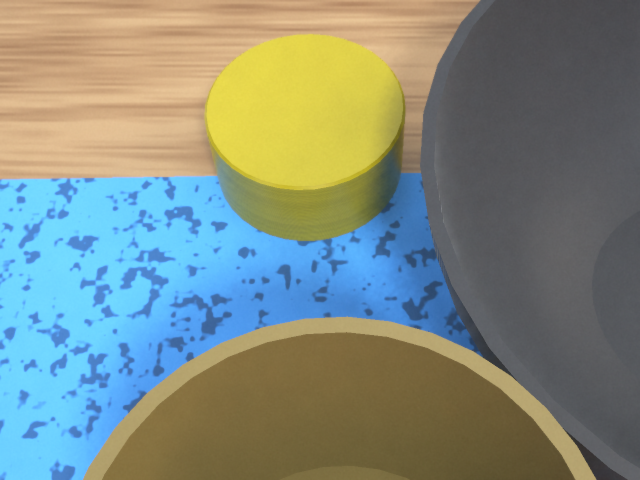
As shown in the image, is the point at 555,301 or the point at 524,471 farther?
the point at 555,301

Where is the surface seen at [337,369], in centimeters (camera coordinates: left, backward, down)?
(-0.3, -16.3, 2.5)

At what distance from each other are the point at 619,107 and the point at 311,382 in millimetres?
140

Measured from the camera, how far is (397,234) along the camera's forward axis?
25.6 cm

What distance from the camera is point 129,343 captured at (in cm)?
24.0

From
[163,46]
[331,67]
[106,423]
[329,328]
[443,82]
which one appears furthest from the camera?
[163,46]

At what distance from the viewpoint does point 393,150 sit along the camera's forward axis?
9.48 inches

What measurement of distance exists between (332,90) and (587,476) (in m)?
0.145

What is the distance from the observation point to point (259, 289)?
9.75 inches

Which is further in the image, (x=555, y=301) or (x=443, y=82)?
(x=555, y=301)

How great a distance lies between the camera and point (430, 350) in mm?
147

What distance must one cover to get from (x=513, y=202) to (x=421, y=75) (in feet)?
0.237

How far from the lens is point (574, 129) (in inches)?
9.80

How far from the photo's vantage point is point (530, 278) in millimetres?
232

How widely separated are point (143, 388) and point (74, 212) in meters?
0.064

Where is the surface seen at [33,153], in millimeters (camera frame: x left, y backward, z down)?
(93, -279, -28)

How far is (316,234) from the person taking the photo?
252 mm
